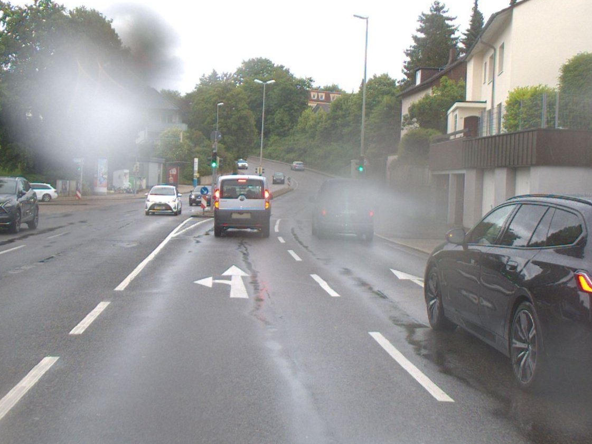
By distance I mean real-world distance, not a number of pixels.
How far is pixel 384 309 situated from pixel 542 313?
4.67m

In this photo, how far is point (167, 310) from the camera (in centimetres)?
1061

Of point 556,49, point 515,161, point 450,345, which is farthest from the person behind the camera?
point 556,49

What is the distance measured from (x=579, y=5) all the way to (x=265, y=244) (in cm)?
2175

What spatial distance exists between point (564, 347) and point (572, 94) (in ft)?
79.6

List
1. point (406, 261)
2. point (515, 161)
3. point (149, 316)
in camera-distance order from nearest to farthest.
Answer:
point (149, 316), point (406, 261), point (515, 161)

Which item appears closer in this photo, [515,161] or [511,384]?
[511,384]

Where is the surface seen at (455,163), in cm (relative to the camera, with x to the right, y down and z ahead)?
(703, -246, 3792)

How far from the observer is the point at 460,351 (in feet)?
27.7

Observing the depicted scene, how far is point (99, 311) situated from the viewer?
10364mm

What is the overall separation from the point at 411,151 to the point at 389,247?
2771 cm

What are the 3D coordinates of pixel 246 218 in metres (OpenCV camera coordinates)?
(-1.50, -0.11, 26.04)

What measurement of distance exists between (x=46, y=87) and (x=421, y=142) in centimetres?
3768

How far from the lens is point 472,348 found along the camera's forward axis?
8546 mm

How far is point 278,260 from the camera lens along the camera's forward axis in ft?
59.9

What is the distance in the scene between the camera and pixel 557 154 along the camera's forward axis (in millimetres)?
27359

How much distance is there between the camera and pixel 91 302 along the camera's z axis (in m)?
11.2

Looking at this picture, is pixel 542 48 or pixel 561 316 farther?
pixel 542 48

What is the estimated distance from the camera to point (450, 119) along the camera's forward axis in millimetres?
51344

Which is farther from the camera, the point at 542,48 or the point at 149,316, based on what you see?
the point at 542,48

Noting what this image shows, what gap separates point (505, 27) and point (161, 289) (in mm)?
32087

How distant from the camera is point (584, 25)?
37.8 metres

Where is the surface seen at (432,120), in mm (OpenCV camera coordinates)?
(8651, -6193, 54459)
